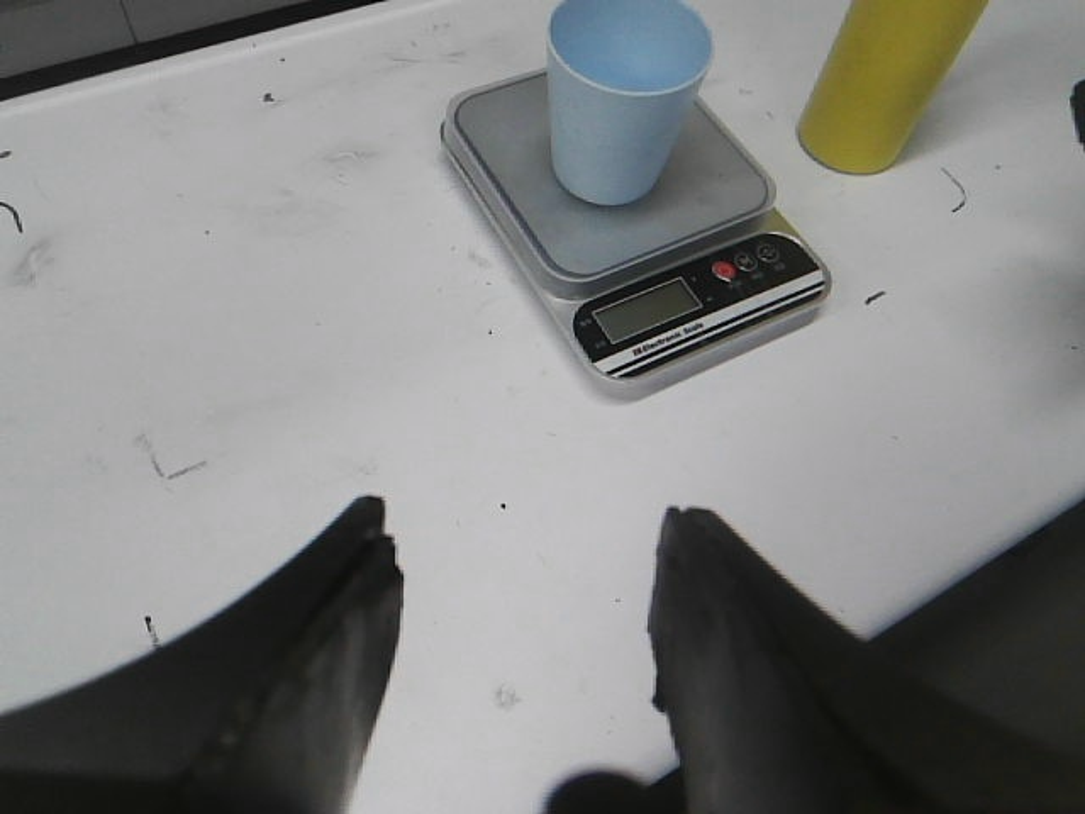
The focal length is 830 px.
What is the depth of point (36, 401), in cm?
38.8
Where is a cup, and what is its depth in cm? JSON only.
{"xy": [628, 60], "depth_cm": 40.9}
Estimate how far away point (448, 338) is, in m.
0.42
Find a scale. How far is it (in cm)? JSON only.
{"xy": [665, 284], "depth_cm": 42.8}
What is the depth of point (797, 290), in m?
0.43
